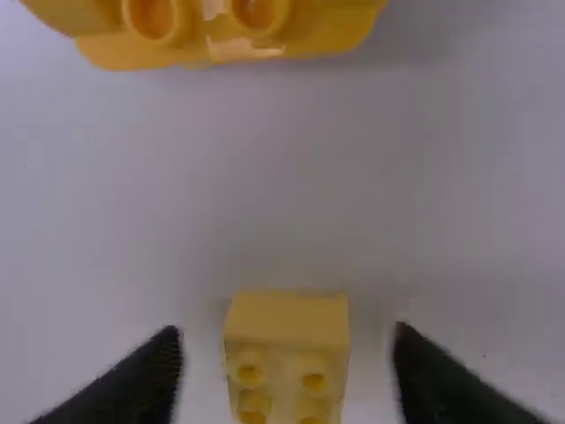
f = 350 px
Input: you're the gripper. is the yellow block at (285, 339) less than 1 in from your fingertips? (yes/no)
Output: Yes
